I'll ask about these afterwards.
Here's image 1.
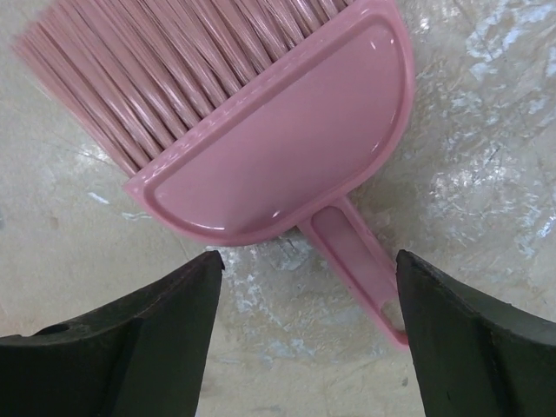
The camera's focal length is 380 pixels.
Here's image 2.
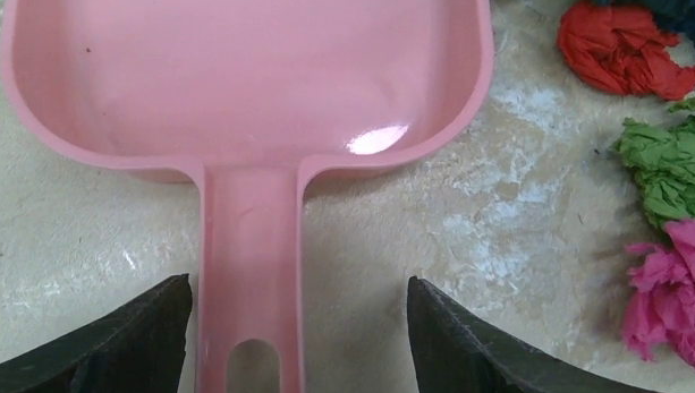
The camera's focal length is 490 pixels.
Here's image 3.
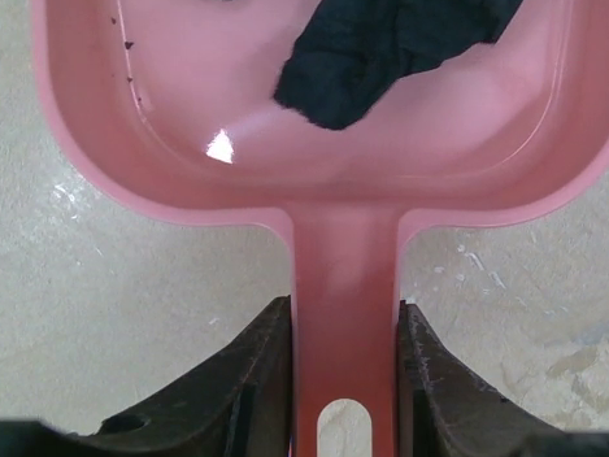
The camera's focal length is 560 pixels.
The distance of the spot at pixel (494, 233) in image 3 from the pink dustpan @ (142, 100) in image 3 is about 11.2 centimeters.
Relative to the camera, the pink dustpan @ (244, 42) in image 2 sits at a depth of 16.4 centimeters.
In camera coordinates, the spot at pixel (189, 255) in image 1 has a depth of 17.3 centimeters.
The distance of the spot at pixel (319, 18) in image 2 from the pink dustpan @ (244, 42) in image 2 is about 2.7 centimeters.
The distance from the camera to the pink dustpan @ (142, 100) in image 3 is 16.0 centimeters.
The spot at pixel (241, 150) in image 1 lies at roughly 14.6 centimeters from the camera.
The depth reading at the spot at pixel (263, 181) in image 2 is 13.4 centimeters.
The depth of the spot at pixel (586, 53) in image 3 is 14.0 centimeters.
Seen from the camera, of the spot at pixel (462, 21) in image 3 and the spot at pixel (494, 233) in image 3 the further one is the spot at pixel (494, 233) in image 3.
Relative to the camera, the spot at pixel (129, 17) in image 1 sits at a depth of 13.9 centimeters.
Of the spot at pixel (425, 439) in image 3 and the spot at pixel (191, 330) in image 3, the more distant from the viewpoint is the spot at pixel (191, 330) in image 3.
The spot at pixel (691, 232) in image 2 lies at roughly 14.9 centimeters from the camera.
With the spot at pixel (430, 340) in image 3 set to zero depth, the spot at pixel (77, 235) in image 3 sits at 6.8 centimeters.
